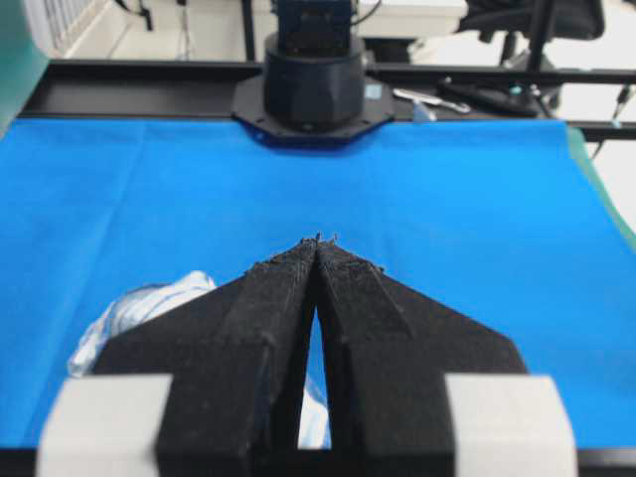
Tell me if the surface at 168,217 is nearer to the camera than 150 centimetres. yes
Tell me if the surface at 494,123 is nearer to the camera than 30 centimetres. no
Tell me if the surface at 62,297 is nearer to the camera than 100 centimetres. yes
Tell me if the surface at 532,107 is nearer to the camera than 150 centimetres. yes
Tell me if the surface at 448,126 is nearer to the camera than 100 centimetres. yes
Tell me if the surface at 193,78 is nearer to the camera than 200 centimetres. yes
